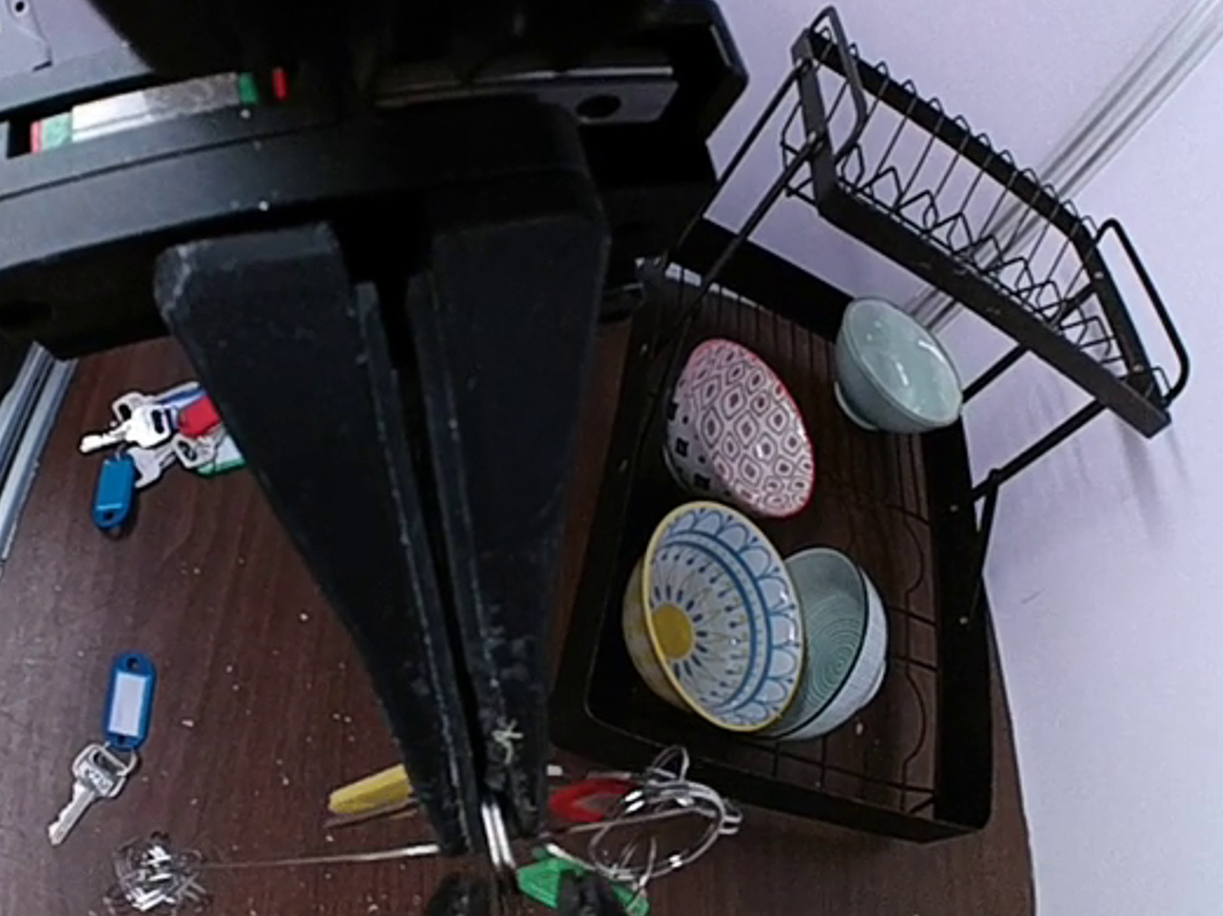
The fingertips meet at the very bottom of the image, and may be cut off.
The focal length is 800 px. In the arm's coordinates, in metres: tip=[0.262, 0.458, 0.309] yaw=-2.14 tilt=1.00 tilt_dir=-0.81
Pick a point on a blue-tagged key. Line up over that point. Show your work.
Blue-tagged key: pixel (134, 678)
Spot straight below the gripper: (310, 908)
Offset right in the image ≈ -0.095 m
Offset up in the image ≈ 0.102 m
Image right, in the arm's axes = (cos(yaw), sin(yaw)) = (cos(-2.14), sin(-2.14)) = (-0.539, -0.842)
Image up, in the arm's axes = (-sin(yaw), cos(yaw)) = (0.842, -0.539)
Move = offset right × image right + offset up × image up = -0.095 × (-0.539, -0.842) + 0.102 × (0.842, -0.539) = (0.137, 0.025) m
Target = tip + move = (0.262, 0.458) + (0.137, 0.025) = (0.399, 0.483) m
Distance to move = √(0.137² + 0.025²) = 0.139 m
Lined up before moving (within 0.02 m)? 0.139 ≥ 0.02, so no
